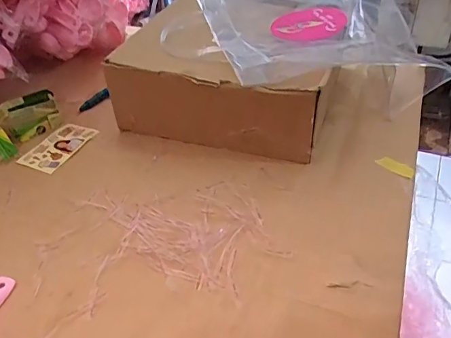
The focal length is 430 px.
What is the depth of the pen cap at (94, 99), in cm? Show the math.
Opposite edges: (78, 110), (108, 91)
True size ≈ 5.0 cm
Size in pixels = √((108 − 78)² + (110 − 91)²) = 36 px
Depth = focal length × true size / size in pixels = 430 × 5.0 / 36 = 59.7 cm
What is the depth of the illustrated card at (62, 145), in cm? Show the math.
Opposite edges: (16, 161), (98, 131)
True size ≈ 11.2 cm
Size in pixels = √((98 − 16)² + (161 − 131)²) = 87 px
Depth = focal length × true size / size in pixels = 430 × 11.2 / 87 = 55.4 cm
